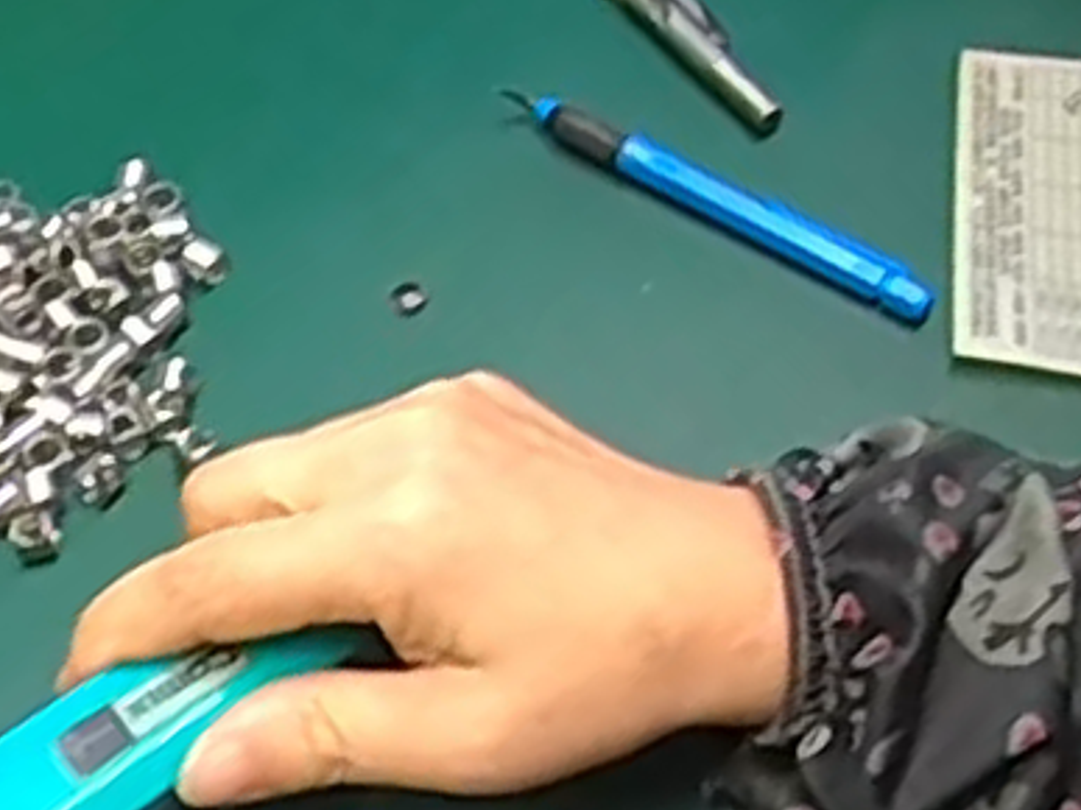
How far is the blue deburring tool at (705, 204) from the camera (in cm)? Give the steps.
Edge pixels: (502, 92), (932, 308)
Physical size parallel to the image plane: about 12.3 cm
Size in pixels = sqrt((932 - 502)^2 + (308 - 92)^2) = 481 px
Focal length: about 1670 px
Distance = focal length * physical size / size in pixels = 1670 * 12.3 / 481 = 42.7 cm
